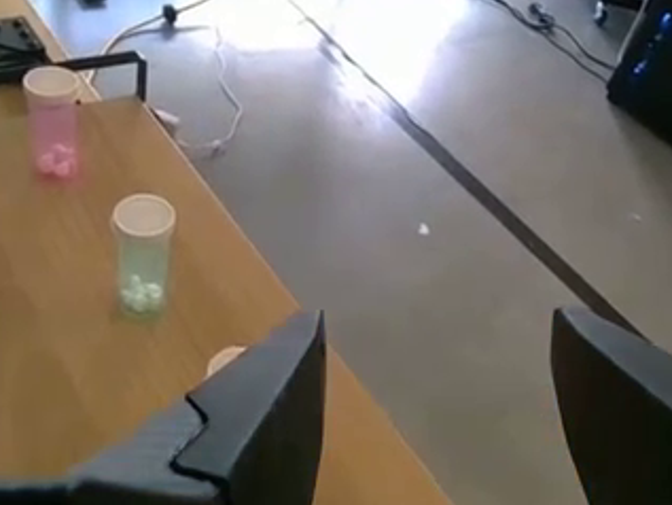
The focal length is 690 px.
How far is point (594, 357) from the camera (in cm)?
9.0
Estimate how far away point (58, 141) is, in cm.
37.9
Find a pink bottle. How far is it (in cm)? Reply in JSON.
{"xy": [54, 85], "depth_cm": 35.7}
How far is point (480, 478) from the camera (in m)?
1.436
